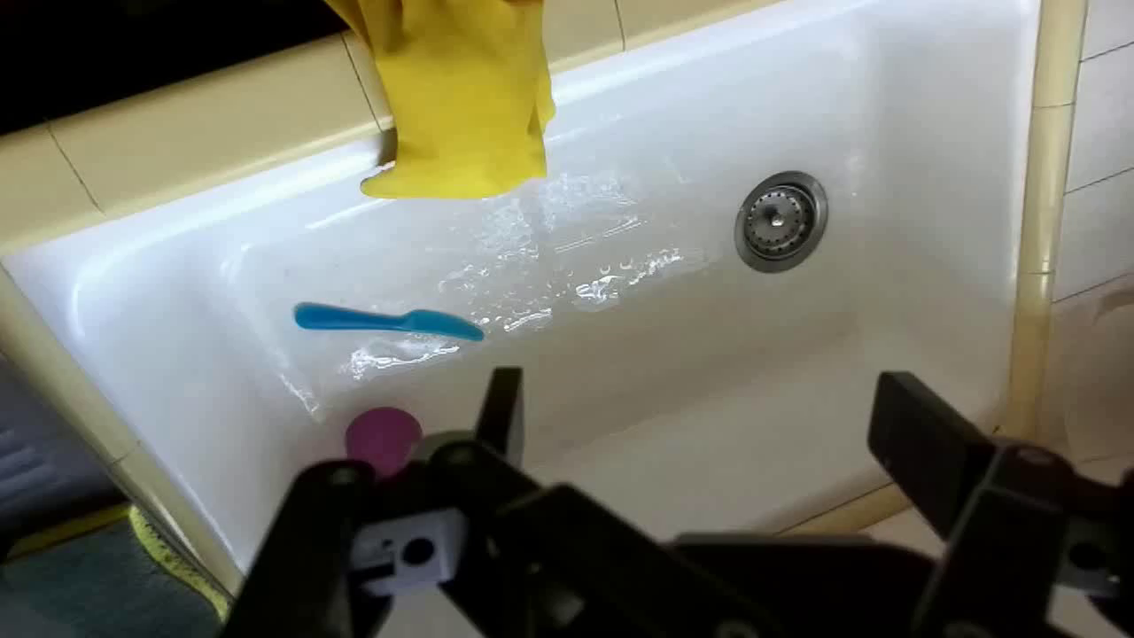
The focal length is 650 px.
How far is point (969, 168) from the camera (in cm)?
59.2
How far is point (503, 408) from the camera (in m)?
0.134
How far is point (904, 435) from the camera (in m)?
0.144
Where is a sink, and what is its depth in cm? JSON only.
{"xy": [673, 399], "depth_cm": 74.8}
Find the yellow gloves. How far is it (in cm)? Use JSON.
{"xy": [464, 107], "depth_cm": 36.2}
